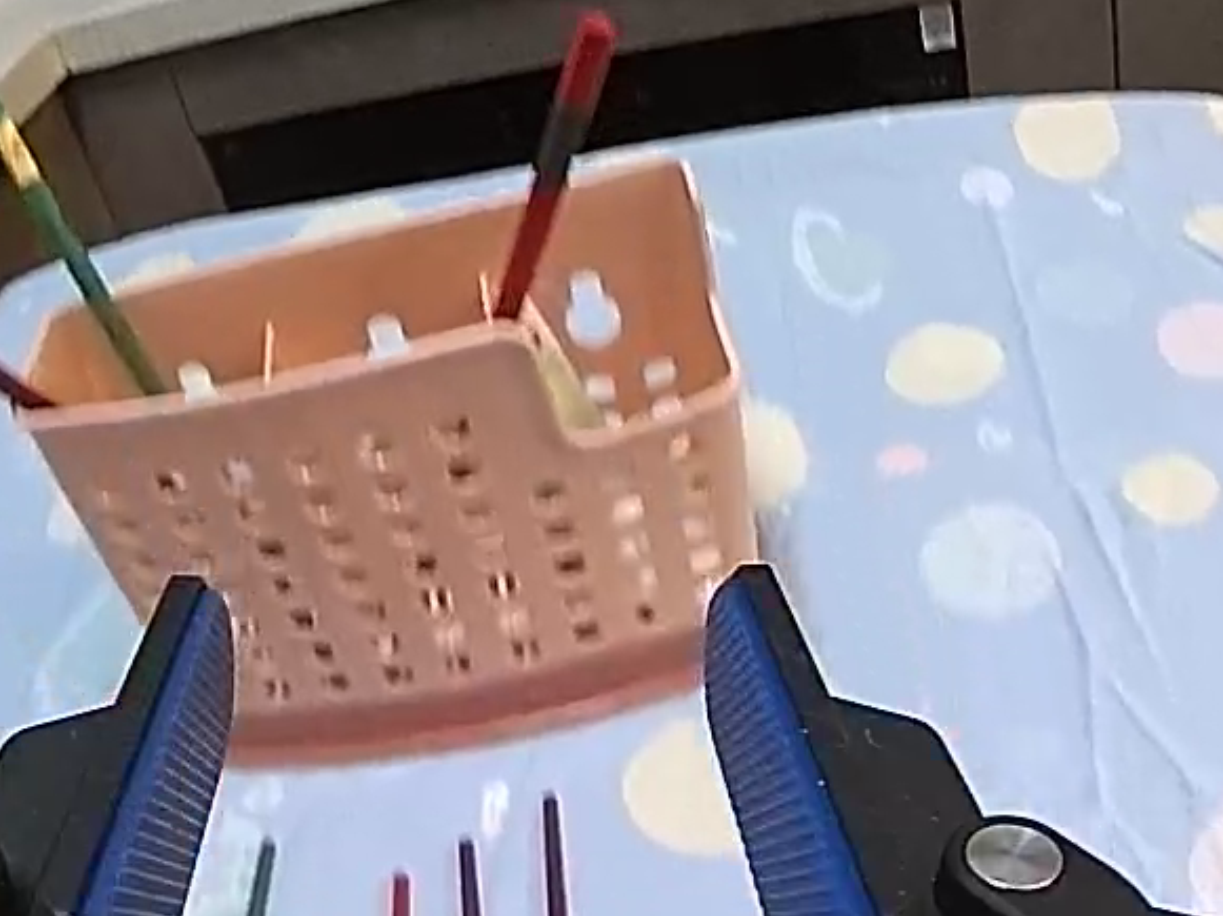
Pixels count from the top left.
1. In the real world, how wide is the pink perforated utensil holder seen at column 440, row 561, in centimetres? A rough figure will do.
18
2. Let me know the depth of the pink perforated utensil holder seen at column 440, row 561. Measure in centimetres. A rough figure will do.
35
